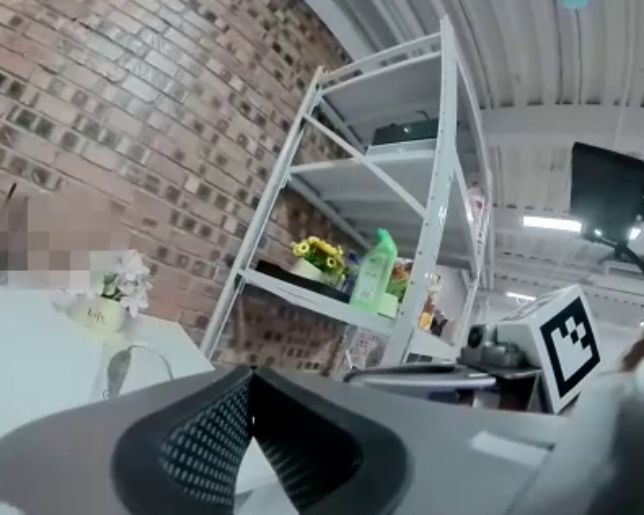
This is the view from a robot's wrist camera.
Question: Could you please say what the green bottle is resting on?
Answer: The green bottle is resting on a shelf of the metal rack.

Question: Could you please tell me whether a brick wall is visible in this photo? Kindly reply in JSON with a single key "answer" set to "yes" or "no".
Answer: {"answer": "yes"}

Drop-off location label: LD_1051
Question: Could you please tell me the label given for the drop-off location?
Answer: The drop-off location label is LD_1051.

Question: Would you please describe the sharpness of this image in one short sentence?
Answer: The image is somewhat soft and blurry, with a pixelated patch at the left.

Question: How far is the spot at pixel (256, 299) away from the spot seen at (134, 369)? Report lengths in inches. Reply in plain English.
Answer: The spot at pixel (256, 299) and the spot seen at (134, 369) are 26.0 in apart.

